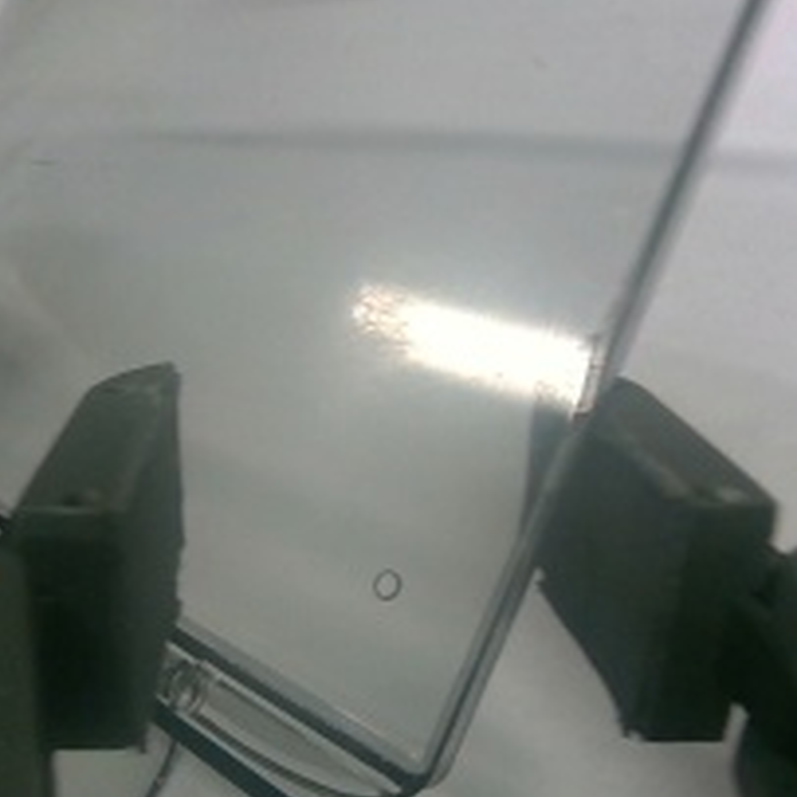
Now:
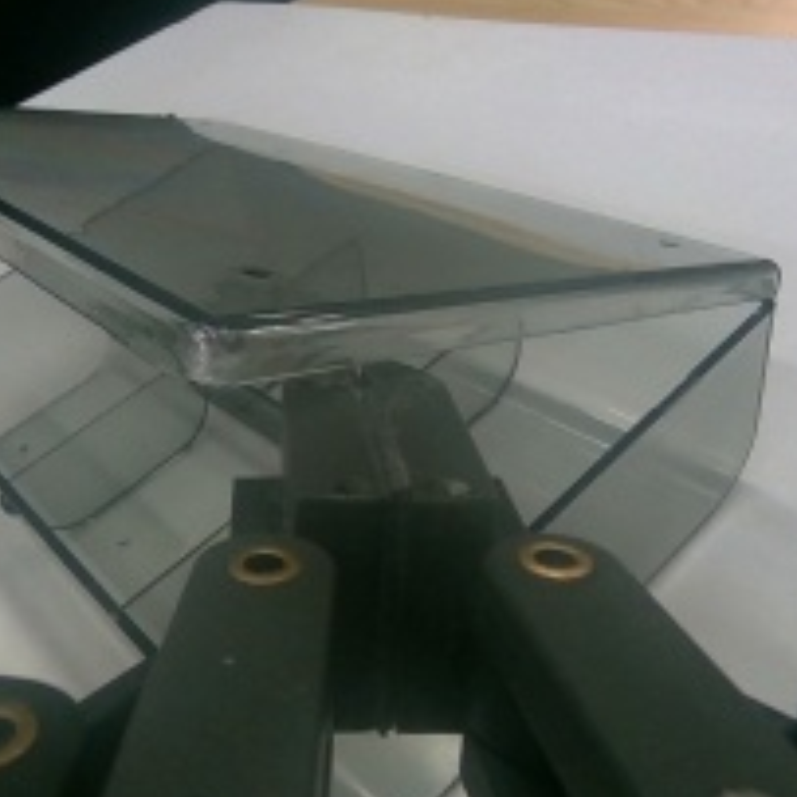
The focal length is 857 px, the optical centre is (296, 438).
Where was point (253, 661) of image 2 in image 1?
on the gripper
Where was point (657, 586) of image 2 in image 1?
out of view
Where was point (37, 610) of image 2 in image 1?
out of view
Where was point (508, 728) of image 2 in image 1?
on the gripper
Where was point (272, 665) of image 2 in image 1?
on the gripper
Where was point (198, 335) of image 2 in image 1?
moved
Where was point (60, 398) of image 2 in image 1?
out of view
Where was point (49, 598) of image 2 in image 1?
out of view
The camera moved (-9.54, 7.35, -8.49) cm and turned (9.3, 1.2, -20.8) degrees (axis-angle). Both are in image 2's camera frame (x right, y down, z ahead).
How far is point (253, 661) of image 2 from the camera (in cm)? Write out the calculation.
Same point in image 1: it moves with the camera, so can't triangulate
Depth by eye ≈ 5.9 cm
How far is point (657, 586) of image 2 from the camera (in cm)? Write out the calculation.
Same point in image 1: out of view, so can't triangulate
Depth by eye ≈ 16.7 cm
